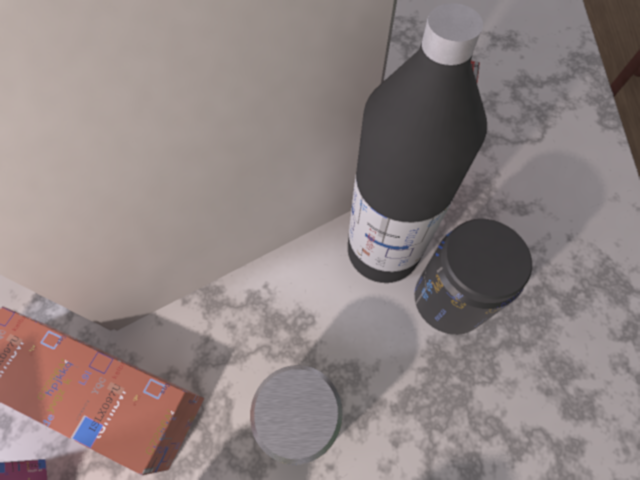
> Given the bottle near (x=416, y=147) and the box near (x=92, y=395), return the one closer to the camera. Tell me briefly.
The bottle, I think.
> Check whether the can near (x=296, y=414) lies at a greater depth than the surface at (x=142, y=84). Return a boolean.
true
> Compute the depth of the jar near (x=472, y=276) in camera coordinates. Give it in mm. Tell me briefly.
Roughly 369mm.
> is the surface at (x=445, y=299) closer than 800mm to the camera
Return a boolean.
true
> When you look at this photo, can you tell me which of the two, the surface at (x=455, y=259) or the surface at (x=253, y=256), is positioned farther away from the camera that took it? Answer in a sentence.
The surface at (x=253, y=256) is the more distant one.
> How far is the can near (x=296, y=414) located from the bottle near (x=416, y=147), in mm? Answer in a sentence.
I'd say 222mm.
